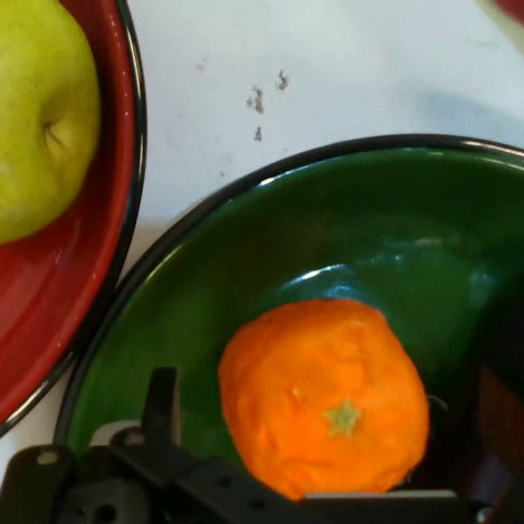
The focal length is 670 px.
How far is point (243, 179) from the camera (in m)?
0.209
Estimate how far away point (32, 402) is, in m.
0.205
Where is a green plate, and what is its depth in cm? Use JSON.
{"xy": [418, 226], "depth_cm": 22.8}
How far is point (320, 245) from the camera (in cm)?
22.9
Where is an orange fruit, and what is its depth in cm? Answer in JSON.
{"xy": [326, 408], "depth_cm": 18.7}
